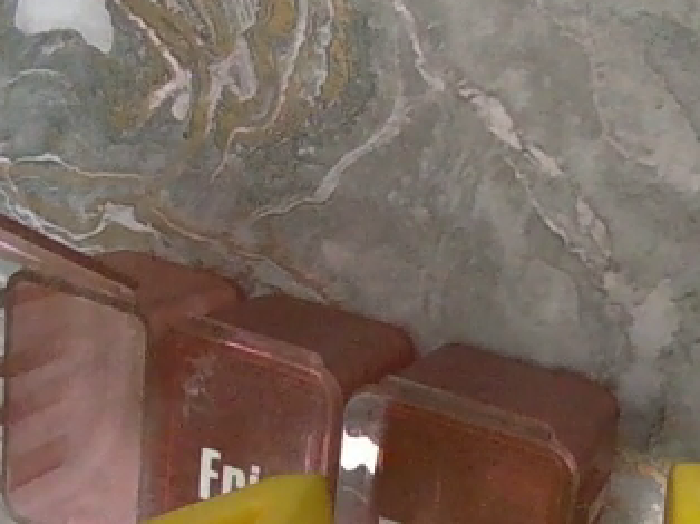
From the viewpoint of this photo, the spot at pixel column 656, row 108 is 98 mm away.
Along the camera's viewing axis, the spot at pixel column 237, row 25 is 128 mm out.
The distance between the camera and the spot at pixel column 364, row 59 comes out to 118 mm.
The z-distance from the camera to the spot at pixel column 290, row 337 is 109 mm.
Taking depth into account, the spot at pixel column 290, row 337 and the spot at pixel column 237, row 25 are 48 mm apart.
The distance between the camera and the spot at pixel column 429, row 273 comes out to 119 mm.
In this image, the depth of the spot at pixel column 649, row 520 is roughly 109 mm.
